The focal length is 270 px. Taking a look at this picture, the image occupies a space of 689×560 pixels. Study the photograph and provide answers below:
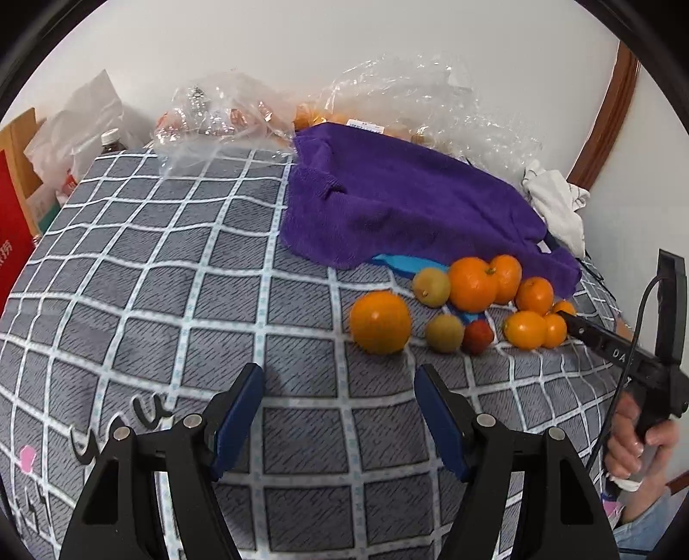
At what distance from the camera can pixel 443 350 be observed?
14.8 centimetres

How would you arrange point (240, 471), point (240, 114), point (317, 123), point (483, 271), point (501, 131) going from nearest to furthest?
point (240, 471) → point (483, 271) → point (240, 114) → point (317, 123) → point (501, 131)

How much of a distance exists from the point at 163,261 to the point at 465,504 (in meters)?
0.190

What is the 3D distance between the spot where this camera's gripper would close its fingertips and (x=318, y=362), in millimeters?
11

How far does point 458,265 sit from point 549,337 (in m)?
0.112

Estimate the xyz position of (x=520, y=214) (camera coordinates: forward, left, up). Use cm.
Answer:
(32.4, -27.9, 13.1)

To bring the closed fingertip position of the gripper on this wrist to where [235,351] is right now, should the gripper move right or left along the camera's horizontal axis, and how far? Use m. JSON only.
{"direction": "left", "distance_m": 0.052}

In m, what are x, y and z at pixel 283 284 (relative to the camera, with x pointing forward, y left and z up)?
(0.156, 0.034, 0.009)

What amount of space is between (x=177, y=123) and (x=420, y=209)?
29.3cm

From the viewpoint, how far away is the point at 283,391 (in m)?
0.118

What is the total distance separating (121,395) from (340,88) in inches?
18.33

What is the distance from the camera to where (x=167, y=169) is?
0.203 meters

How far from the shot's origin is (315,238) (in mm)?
170

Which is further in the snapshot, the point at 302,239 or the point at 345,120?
the point at 345,120

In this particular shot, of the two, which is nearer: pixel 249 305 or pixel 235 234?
pixel 249 305

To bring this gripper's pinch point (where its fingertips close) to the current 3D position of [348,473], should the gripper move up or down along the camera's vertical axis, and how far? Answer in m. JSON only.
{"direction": "down", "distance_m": 0.042}

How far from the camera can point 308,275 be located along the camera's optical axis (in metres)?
0.167

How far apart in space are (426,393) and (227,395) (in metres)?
0.074

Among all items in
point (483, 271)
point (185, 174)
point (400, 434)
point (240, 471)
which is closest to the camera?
point (240, 471)

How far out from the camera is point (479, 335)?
0.152 metres

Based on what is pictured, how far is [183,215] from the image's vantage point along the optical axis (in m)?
0.175

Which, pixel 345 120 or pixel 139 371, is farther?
pixel 345 120

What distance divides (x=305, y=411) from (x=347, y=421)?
0.80 inches

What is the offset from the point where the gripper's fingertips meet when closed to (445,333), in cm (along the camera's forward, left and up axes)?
(1.6, -6.3, 1.4)

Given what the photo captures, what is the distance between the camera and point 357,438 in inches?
4.33

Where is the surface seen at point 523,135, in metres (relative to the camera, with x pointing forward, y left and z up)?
(0.418, -0.432, 0.386)

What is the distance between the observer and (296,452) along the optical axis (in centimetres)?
10.0
